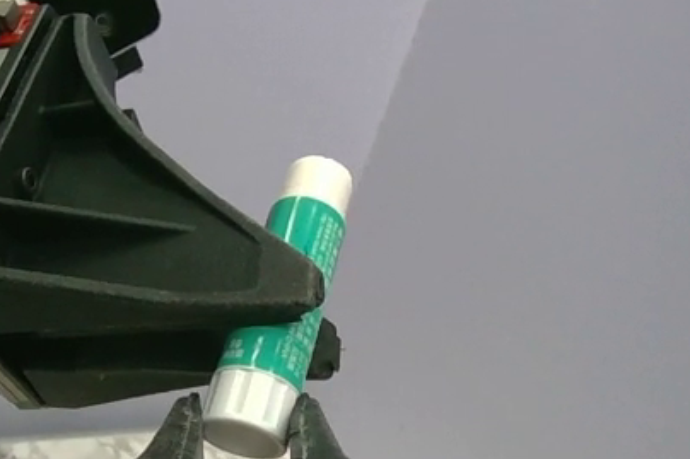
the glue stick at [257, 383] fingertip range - 15 millimetres
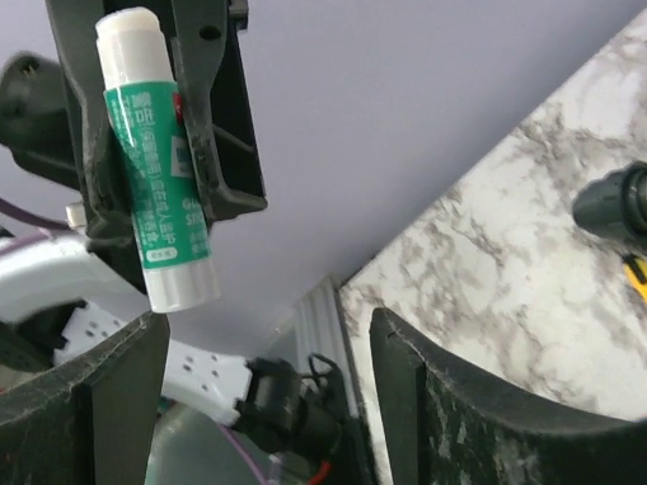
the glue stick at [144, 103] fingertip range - 69 millimetres
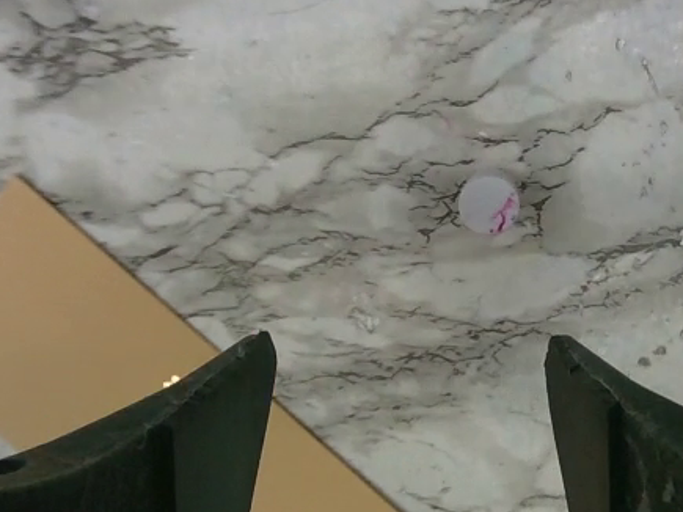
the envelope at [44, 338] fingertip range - 194 millimetres
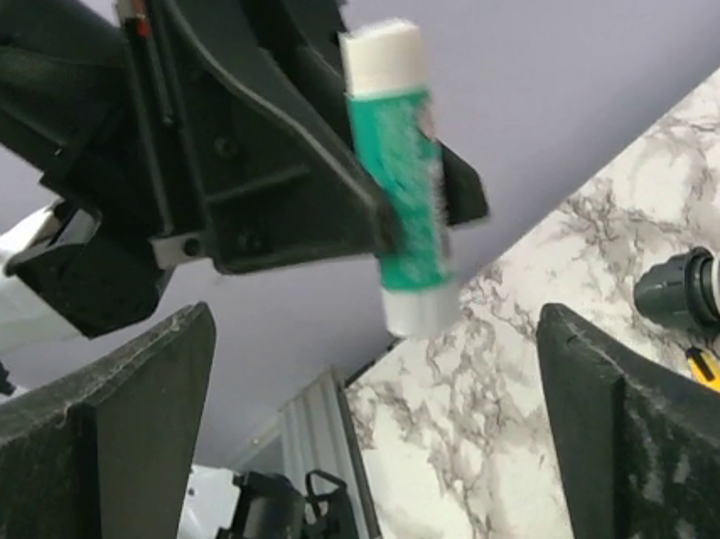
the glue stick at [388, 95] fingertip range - 50 millimetres
